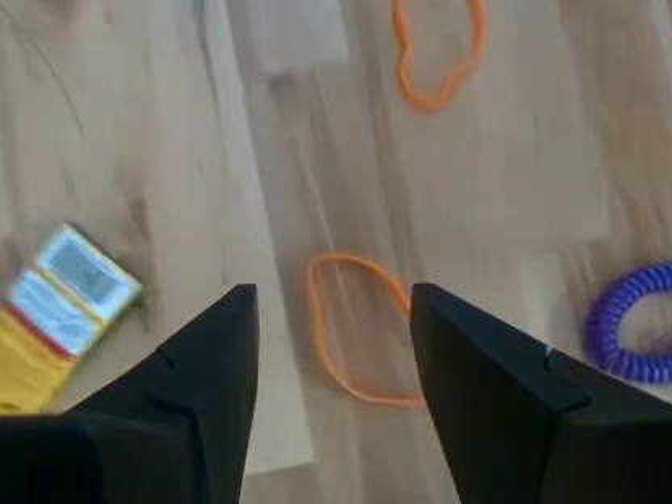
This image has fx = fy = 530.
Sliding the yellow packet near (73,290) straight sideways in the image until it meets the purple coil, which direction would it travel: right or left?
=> right
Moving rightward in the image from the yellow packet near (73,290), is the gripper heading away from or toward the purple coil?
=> toward
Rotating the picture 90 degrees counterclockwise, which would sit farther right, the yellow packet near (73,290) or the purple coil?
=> the purple coil
